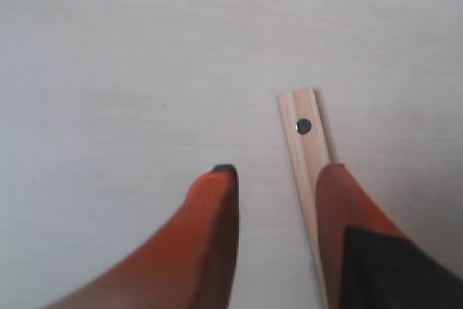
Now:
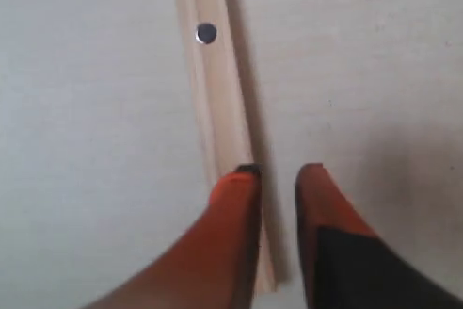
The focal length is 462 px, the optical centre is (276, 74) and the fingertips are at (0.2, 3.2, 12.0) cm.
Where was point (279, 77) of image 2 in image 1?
[366, 165]
